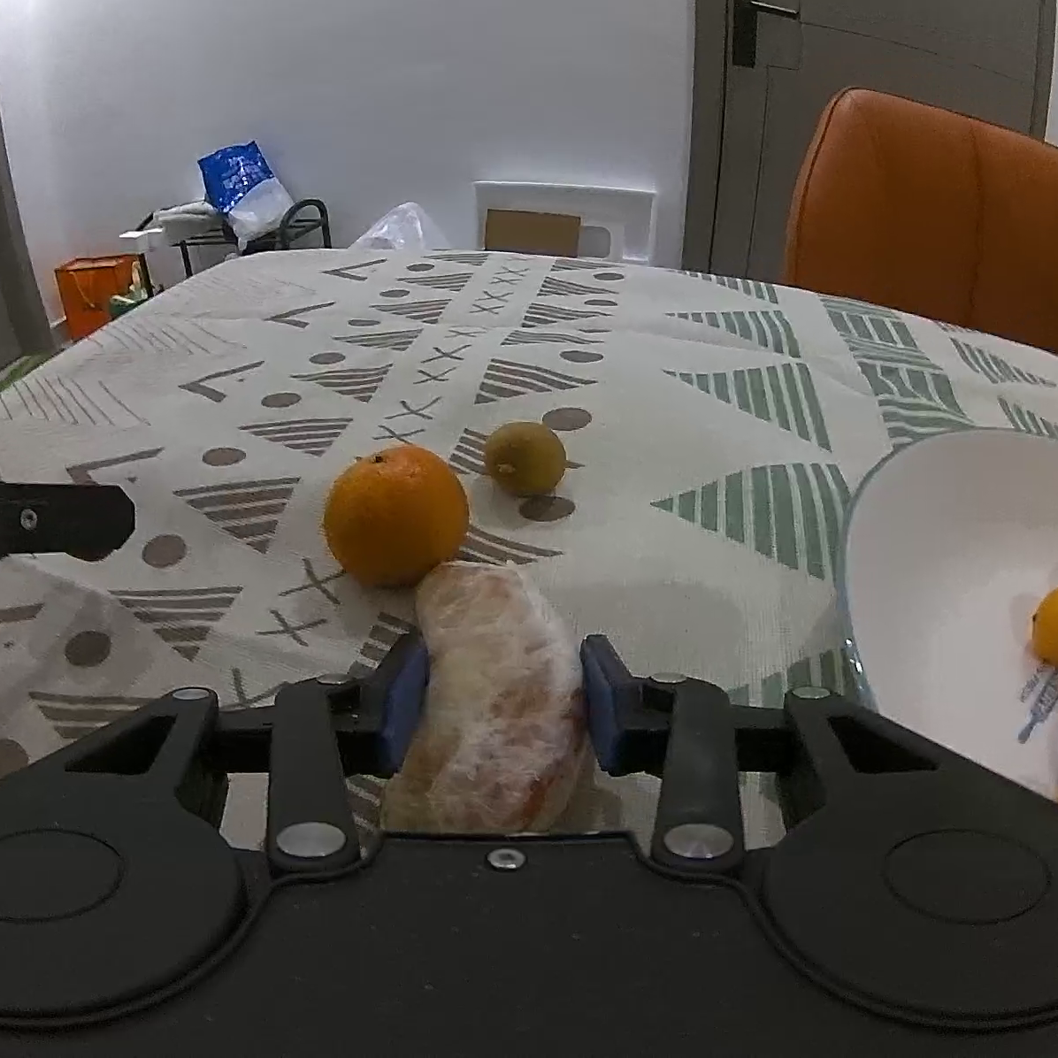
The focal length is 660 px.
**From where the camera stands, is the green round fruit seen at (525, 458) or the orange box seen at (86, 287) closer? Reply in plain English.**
Should be the green round fruit.

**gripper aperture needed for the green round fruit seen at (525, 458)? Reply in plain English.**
I'd say 0.03 m.

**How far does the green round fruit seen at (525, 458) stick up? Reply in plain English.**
Its top is 0.02 m up.

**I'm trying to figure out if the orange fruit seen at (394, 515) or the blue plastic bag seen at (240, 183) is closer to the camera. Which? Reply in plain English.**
The orange fruit is closer.

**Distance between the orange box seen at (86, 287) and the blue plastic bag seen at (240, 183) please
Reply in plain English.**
Straight line: 0.88 m.

